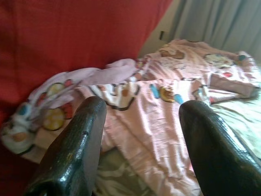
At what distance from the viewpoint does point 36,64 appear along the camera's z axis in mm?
435

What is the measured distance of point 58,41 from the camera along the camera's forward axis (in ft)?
1.45

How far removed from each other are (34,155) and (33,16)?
352mm

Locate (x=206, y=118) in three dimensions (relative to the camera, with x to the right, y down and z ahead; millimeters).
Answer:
(33, 9, 72)

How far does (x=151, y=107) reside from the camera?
1.604 feet

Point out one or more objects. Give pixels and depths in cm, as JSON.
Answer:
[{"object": "blanket", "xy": [142, 102], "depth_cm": 47.9}]

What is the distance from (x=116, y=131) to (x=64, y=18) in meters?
0.32

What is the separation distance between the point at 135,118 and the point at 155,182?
0.541 feet

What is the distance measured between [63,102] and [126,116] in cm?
18.4

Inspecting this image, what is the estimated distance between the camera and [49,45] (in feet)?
1.39

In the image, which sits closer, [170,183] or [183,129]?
[183,129]

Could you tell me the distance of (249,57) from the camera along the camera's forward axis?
113.3 centimetres

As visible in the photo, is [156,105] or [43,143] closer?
[43,143]

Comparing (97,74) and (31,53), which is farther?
(97,74)

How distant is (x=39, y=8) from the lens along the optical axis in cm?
34.0

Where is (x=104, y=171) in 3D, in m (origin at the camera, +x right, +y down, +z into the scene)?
(-0.075, 0.198, 0.447)

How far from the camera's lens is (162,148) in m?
0.43

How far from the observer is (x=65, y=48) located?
48.9 cm
